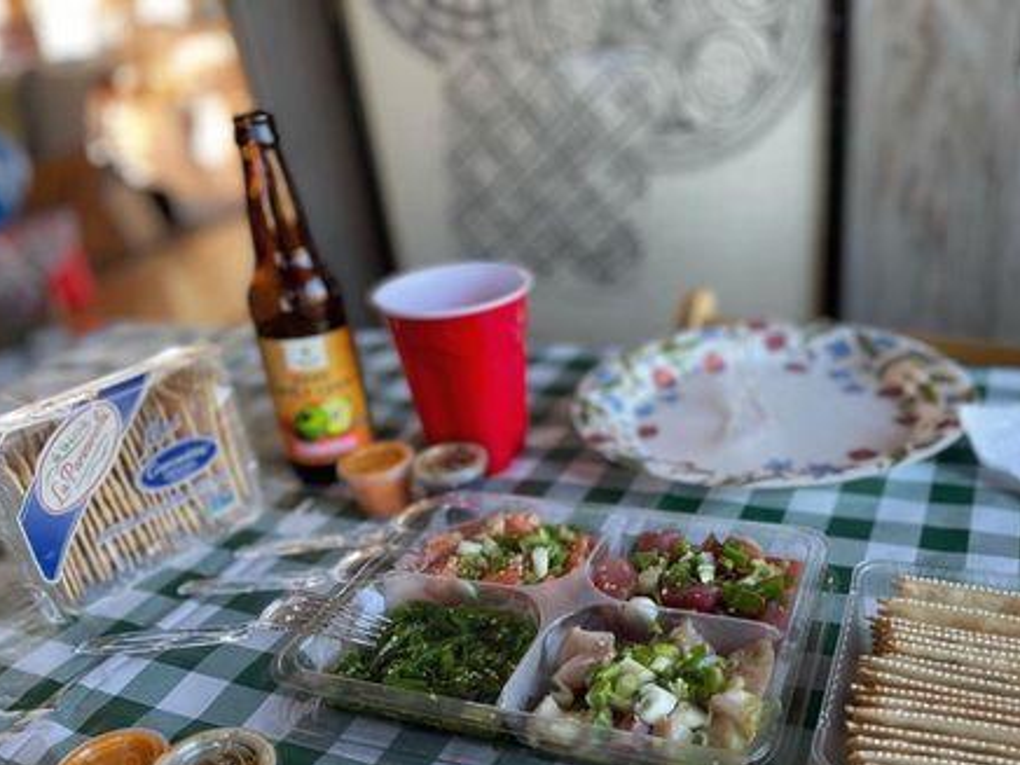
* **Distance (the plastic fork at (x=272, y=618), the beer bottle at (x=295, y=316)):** 175 mm
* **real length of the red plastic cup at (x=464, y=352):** 120 mm
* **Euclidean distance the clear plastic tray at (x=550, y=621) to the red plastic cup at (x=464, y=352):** 190 mm
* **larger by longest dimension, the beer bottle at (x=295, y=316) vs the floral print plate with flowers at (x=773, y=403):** The floral print plate with flowers
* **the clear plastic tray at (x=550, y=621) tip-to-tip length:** 241 mm
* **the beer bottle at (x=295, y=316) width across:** 50 mm
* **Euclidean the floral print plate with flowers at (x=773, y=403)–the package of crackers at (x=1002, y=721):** 328 mm
